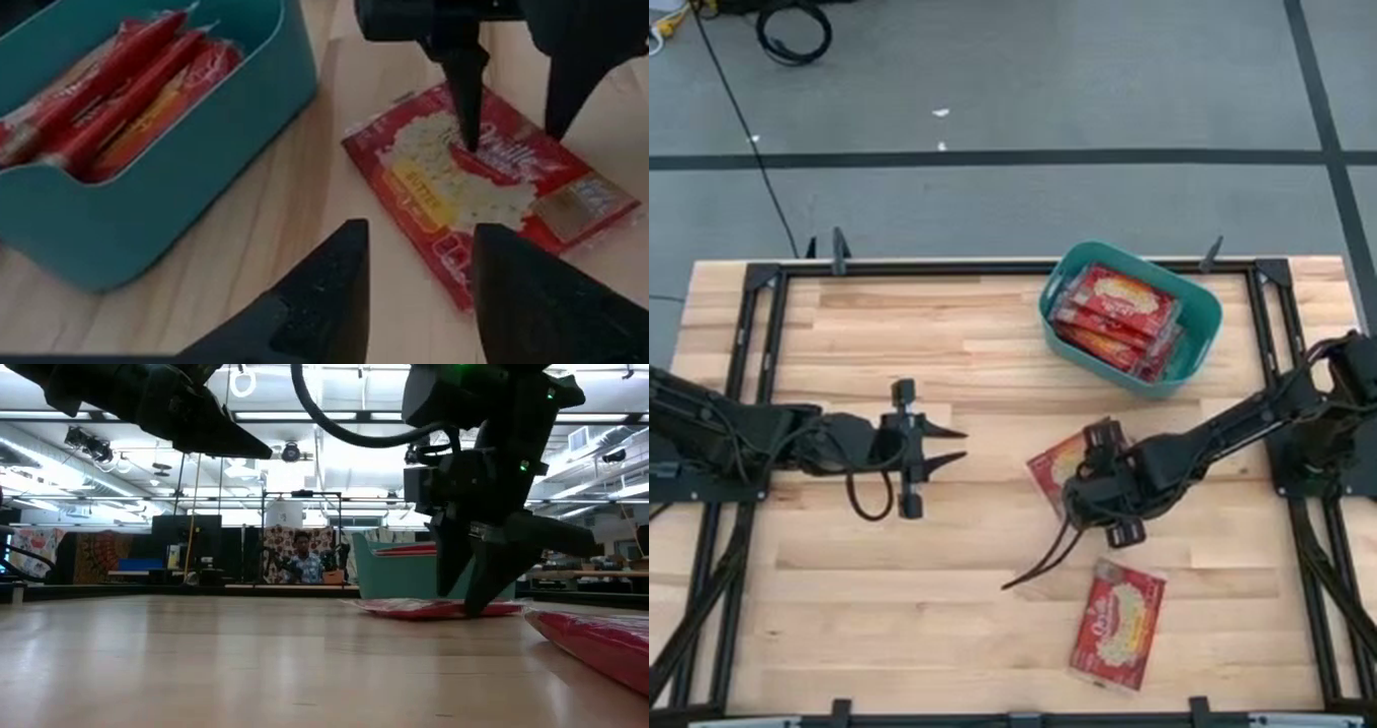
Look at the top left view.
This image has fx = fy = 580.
jaw tips to the bag at [482, 187] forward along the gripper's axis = 21.1 centimeters.
range to the tub at [124, 187] from gripper tips = 27.2 centimeters.
side shift to align with the bag at [482, 187] = 4.9 centimeters right.
